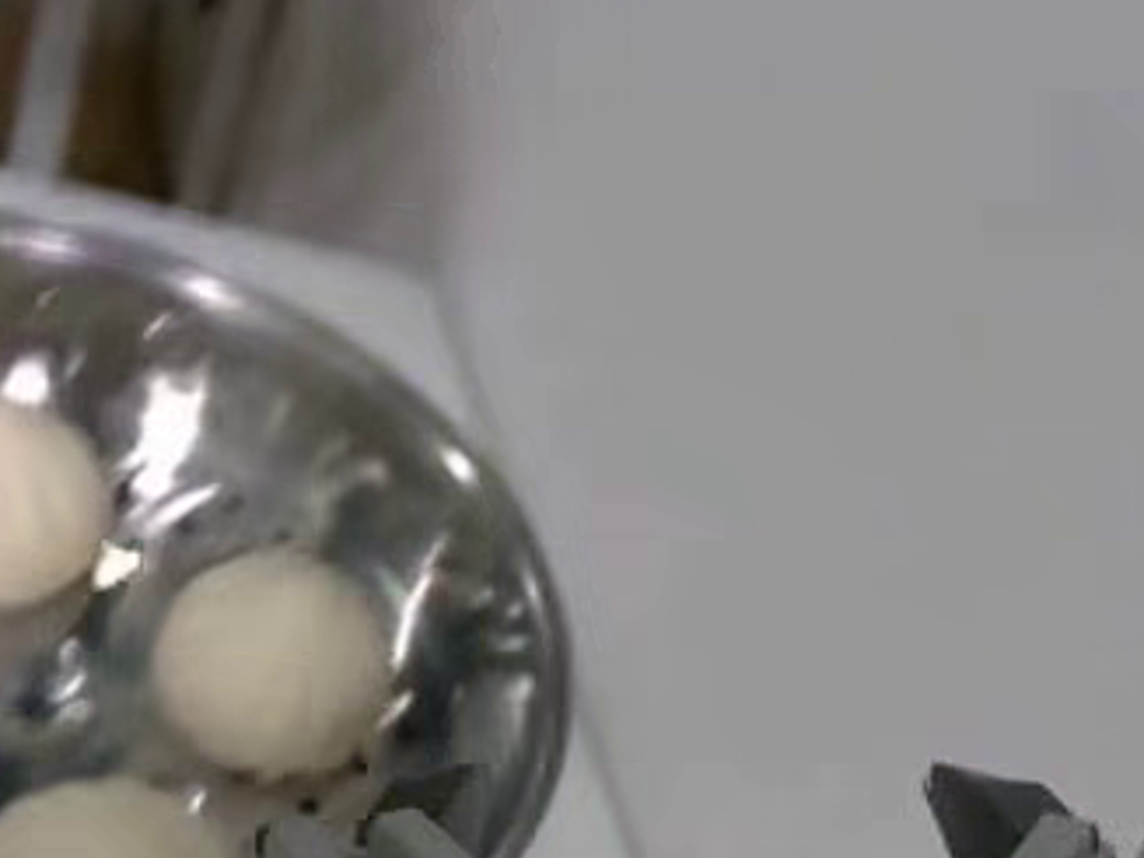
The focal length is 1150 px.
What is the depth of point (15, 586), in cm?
35.5
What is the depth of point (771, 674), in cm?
53.1
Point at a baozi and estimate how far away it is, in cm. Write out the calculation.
Location: (257, 660)
Edges: (152, 665), (390, 665)
Apparent size = 390 - 152 = 238 px
True size ~ 7.3 cm
Depth = focal length * true size / apparent size = 1150 * 7.3 / 238 = 35.3 cm
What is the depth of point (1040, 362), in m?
0.427
